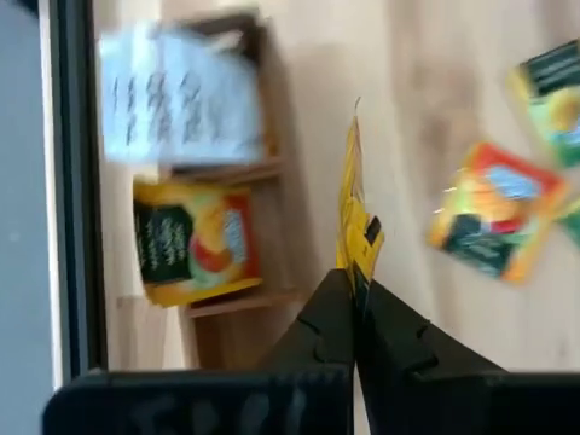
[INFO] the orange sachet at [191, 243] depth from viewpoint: 22.3 centimetres
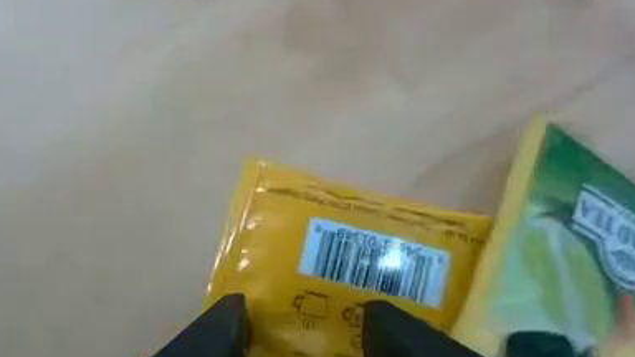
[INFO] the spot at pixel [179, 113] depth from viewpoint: 11.7 centimetres
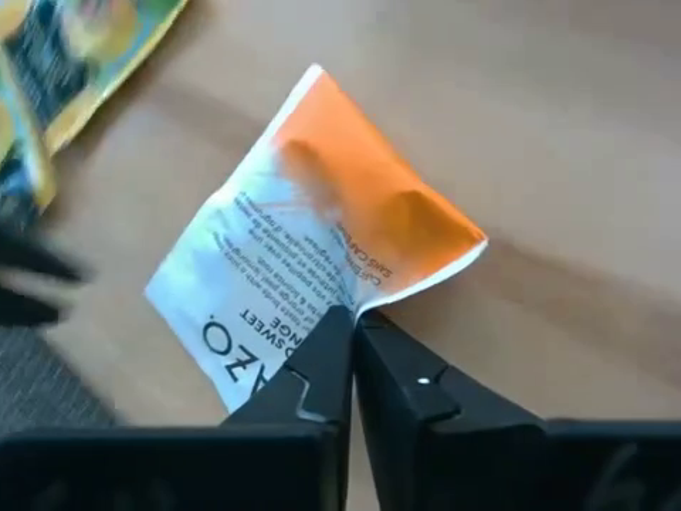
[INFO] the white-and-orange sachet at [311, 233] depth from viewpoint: 11.4 centimetres
